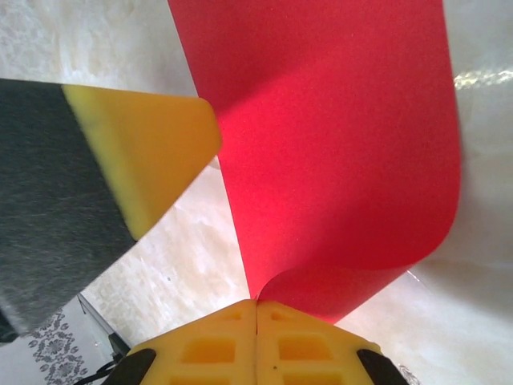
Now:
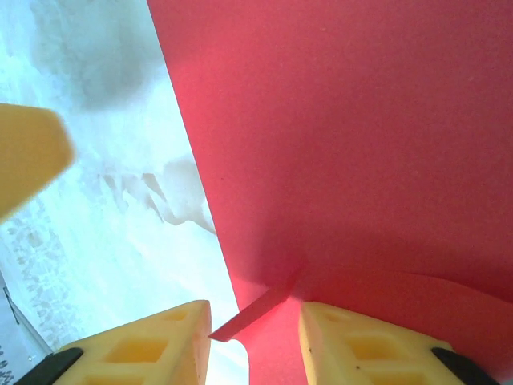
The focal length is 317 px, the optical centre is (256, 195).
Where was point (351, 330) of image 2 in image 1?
on the gripper
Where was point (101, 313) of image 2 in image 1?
[152, 275]
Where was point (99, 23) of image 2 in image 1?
[138, 32]
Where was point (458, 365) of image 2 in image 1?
on the gripper
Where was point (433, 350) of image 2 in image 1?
on the gripper
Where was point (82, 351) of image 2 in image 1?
on the gripper
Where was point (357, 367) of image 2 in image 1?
on the gripper
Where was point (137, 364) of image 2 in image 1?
on the gripper
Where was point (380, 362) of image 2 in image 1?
on the gripper
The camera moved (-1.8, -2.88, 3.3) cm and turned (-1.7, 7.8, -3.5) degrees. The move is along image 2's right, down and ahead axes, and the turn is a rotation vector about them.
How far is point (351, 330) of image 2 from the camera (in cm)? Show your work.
In image 1: it moves with the camera, so can't triangulate
Estimated depth ≈ 7.1 cm
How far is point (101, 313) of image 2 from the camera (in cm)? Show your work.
In image 1: (152, 275)
Lens distortion: small
Without the rotation = (152, 275) rotated by (1.7, -7.8, 3.5) degrees = (98, 261)
Disparity in y = 261 - 313 = -52 px
Pixels from centre = 261 - 195 = 66 px
Depth = (focal length × move down - pixels from centre × move ahead) / disparity = (317 × (-2.88) - 66 × 3.3) / (-52) = (-912.96 - 217.8) / (-52) = -1130.76 / (-52) = 21.7 cm
